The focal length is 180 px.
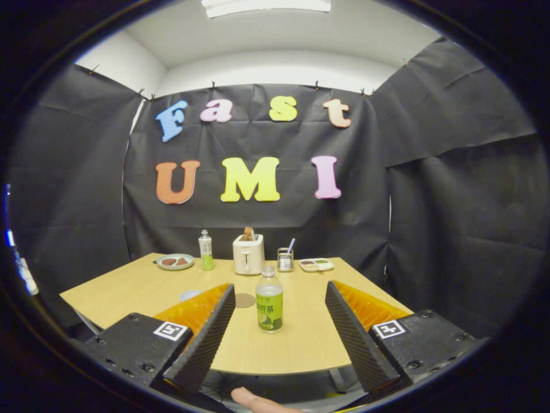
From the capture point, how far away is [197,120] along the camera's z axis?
1.08 meters

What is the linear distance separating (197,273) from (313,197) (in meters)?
0.77

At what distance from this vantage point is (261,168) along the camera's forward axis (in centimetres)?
107.6

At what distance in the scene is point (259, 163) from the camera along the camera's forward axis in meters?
1.08

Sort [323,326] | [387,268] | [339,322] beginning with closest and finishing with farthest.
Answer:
[339,322], [323,326], [387,268]

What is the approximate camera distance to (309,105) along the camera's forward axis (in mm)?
1111

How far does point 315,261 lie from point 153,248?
1.02 meters

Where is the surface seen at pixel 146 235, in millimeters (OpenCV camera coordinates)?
(-871, 217, 1009)

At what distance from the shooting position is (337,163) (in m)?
1.06

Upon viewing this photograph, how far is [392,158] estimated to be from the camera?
0.96 m

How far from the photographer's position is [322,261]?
852 mm

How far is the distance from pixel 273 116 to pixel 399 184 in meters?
0.95

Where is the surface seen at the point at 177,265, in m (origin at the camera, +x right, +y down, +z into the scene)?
(-0.466, 0.320, 0.750)

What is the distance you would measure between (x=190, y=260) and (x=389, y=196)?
4.131 feet

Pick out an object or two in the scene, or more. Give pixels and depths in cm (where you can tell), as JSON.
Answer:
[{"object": "white divided tray", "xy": [315, 264], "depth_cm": 81.9}, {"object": "pale cap", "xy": [269, 271], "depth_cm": 36.2}, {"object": "small round brown coaster", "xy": [245, 300], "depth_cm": 51.3}, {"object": "pale round cup", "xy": [189, 295]}, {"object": "light wooden bench", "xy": [304, 344], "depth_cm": 28.6}]

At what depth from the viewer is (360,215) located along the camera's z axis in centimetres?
103.1

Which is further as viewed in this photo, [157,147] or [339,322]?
[157,147]

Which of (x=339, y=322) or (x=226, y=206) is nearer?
(x=339, y=322)
